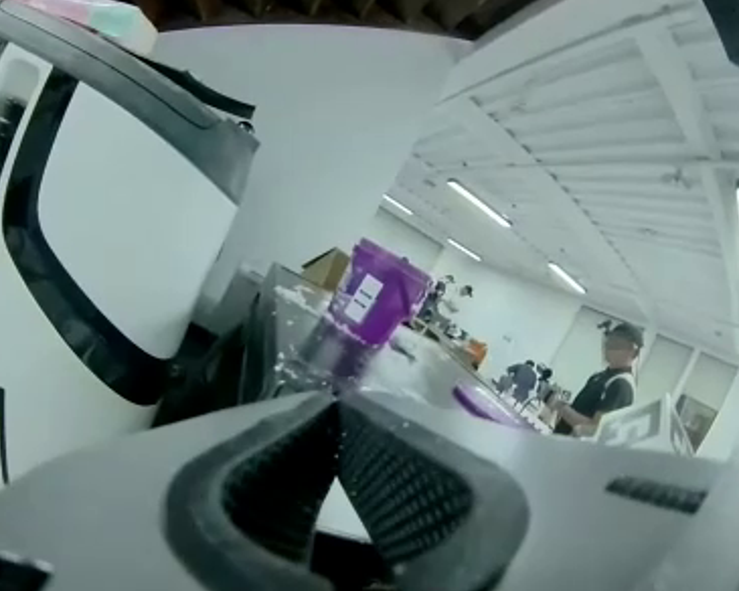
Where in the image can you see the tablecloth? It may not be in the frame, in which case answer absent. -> absent
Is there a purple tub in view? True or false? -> True.
